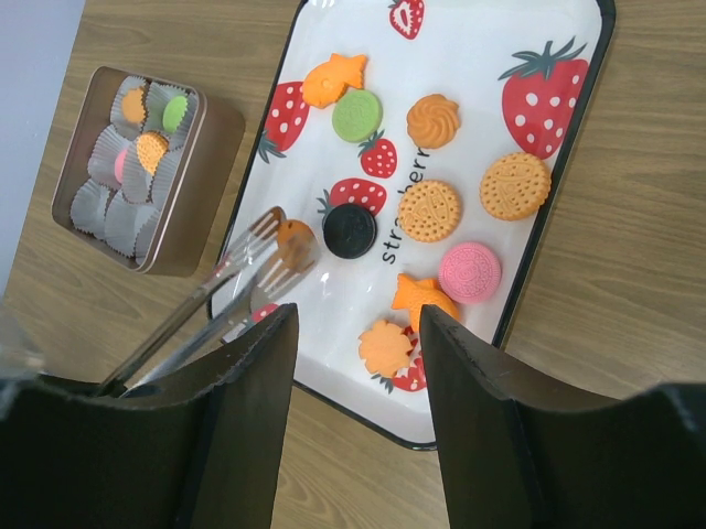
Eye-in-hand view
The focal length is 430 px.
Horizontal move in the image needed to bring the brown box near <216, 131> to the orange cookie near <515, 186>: right.
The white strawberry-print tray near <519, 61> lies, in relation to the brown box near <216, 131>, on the right side of it in the image.
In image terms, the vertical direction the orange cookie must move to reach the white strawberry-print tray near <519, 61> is up.
